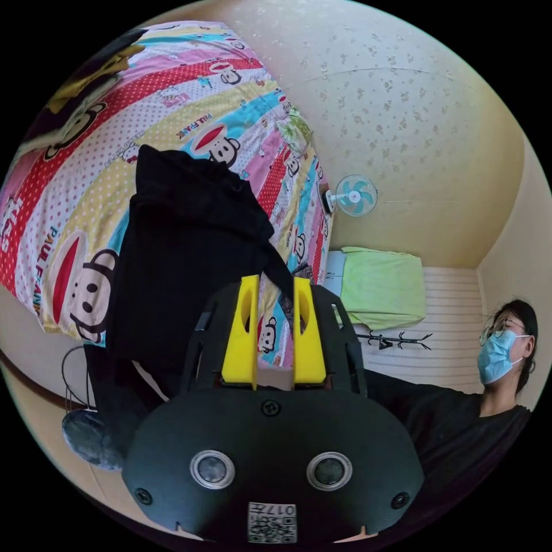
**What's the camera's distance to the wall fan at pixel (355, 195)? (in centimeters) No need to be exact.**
roughly 112cm

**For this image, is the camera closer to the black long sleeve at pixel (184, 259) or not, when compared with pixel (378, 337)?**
yes

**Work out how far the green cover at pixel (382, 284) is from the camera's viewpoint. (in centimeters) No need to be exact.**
roughly 179cm

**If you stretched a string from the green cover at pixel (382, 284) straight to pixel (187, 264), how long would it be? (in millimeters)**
roughly 2092mm

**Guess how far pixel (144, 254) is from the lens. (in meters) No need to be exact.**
roughly 0.27m

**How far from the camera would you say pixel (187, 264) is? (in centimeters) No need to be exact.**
roughly 37cm

